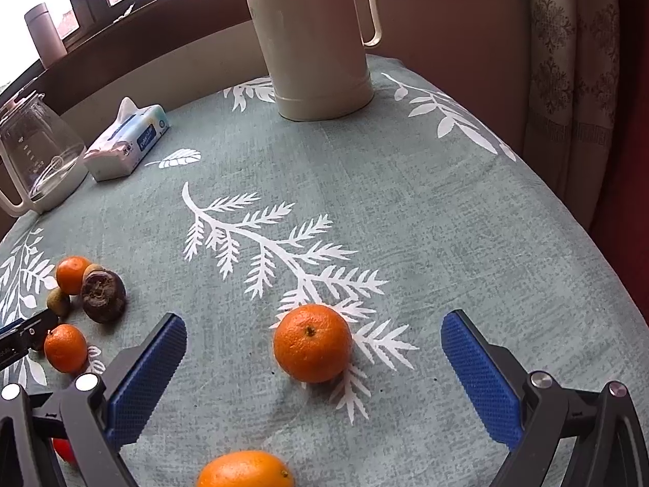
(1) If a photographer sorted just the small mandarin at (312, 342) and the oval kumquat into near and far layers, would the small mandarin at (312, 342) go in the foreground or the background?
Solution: the background
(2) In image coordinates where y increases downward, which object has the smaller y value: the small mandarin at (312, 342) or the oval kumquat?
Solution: the small mandarin
